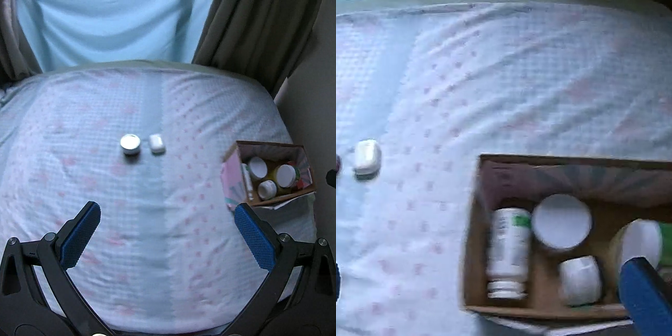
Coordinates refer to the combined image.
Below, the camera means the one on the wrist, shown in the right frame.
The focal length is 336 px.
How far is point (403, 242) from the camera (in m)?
0.392
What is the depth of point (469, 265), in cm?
29.5
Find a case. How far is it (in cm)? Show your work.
Position in the image: (367, 159)
Edge pixels: (367, 139), (367, 179)
Apparent size = 179 − 139 = 40 px
Real size ≈ 5.7 cm
Distance from the camera = focal length × real size ÷ apparent size = 336 × 5.7 ÷ 40 = 47.9 cm
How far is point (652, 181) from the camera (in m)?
0.326
